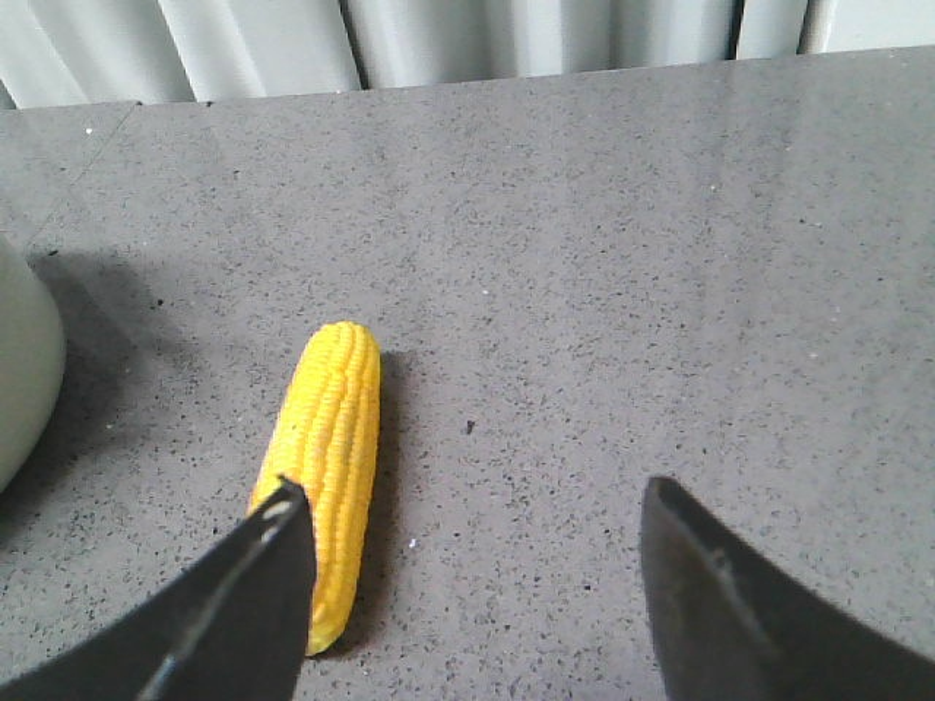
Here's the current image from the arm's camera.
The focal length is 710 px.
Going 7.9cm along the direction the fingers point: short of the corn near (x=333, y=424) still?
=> yes
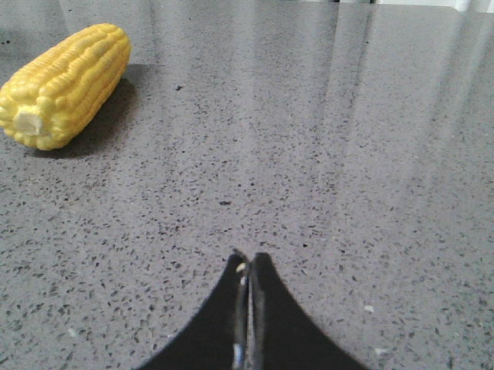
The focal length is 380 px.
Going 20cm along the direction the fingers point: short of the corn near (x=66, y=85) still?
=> no
